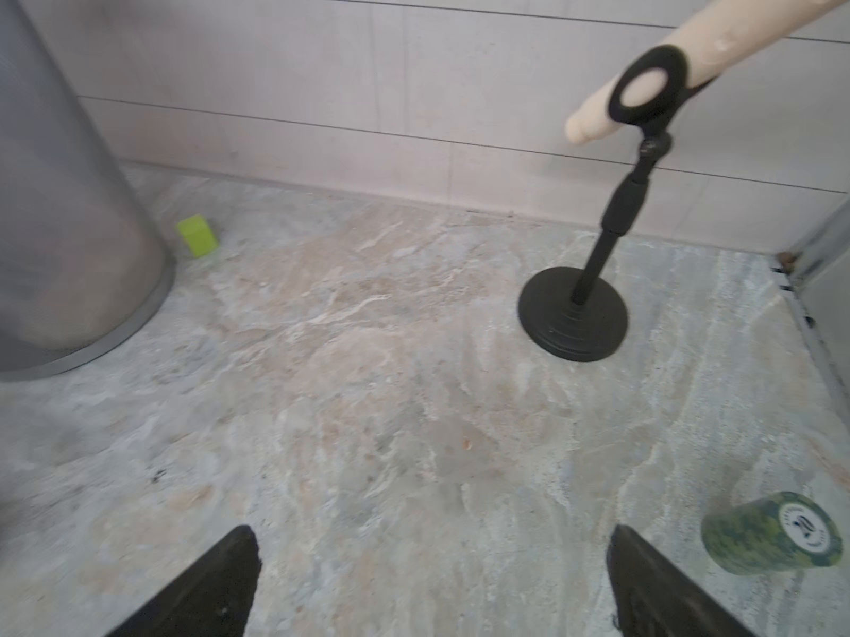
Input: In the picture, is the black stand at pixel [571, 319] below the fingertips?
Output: No.
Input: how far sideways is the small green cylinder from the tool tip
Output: 21.5 centimetres to the right.
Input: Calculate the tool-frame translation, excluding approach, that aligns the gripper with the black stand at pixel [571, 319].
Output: 15.0 centimetres to the right; 6.3 centimetres down.
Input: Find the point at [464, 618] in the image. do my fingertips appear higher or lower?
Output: Higher.
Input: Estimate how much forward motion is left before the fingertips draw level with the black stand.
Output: Around 28.2 centimetres.
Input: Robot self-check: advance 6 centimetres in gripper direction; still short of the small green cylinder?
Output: Yes.
